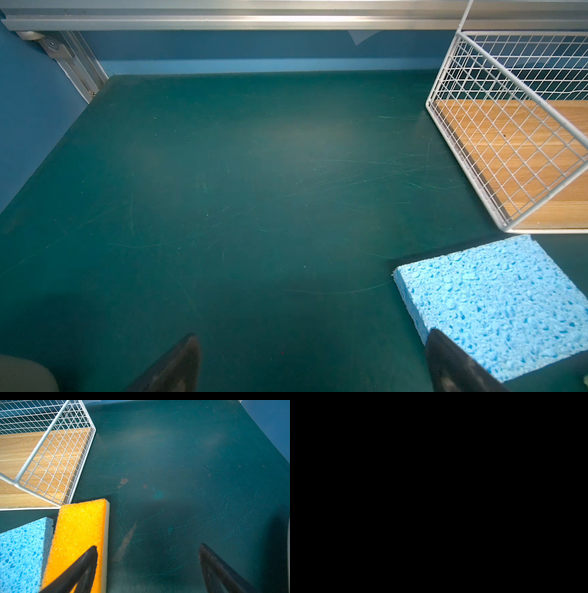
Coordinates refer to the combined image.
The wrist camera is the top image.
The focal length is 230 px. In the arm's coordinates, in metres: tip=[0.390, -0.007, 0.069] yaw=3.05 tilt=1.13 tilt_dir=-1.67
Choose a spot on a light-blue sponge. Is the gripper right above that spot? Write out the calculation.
Light-blue sponge: at (500, 303)
Going straight down, the gripper lands at: (309, 349)
Gap right in the image ≈ 0.126 m
Gap up in the image ≈ 0.024 m
Image right, in the arm's axes = (cos(yaw), sin(yaw)) = (cos(3.05), sin(3.05)) = (-0.996, 0.091)
Image up, in the arm's axes = (-sin(yaw), cos(yaw)) = (-0.091, -0.996)
Move = gap right × image right + gap up × image up = 0.126 × (-0.996, 0.091) + 0.024 × (-0.091, -0.996) = (-0.128, -0.012) m
Target = tip + move = (0.390, -0.007) + (-0.128, -0.012) = (0.262, -0.019) m
Distance to move = √((-0.128)² + (-0.012)²) = 0.129 m
Lined up (within 0.02 m)? 0.129 ≥ 0.02, so no
